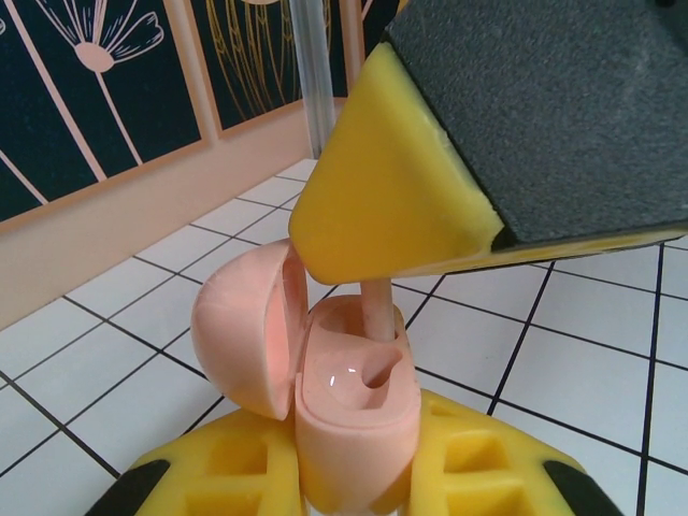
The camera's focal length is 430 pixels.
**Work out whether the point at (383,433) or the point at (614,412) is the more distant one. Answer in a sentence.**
My answer is the point at (614,412).

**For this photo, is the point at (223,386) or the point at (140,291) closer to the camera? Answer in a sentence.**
That's the point at (223,386).

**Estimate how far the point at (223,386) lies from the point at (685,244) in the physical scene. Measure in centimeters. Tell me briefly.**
roughly 58.7 cm

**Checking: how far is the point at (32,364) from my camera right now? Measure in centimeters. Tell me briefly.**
Close to 42.3 cm.

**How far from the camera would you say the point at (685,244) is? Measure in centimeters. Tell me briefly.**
48.3 cm.

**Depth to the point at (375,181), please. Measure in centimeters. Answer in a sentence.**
I'd say 6.5 cm.

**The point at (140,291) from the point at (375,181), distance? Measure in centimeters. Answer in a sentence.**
That's roughly 51.5 cm.

